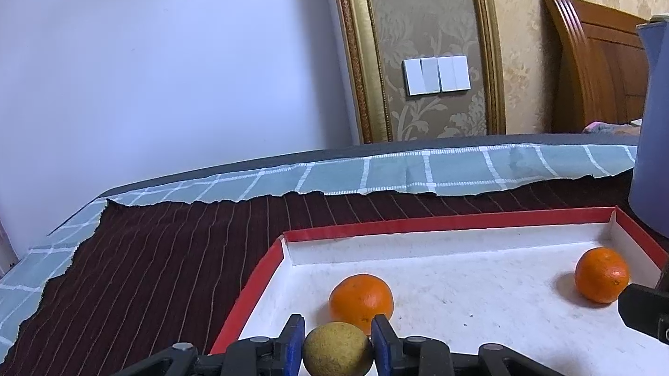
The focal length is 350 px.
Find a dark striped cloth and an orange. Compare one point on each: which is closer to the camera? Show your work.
Dark striped cloth: pixel (159, 274), depth ~ 34.4 cm
Orange: pixel (360, 298), depth ~ 22.0 cm
Compare the depths: 22.0 < 34.4
Answer: orange
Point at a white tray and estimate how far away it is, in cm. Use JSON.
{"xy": [469, 281], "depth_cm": 25.8}
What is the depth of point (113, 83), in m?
0.745
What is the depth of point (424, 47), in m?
0.744
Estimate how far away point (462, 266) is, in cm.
27.4
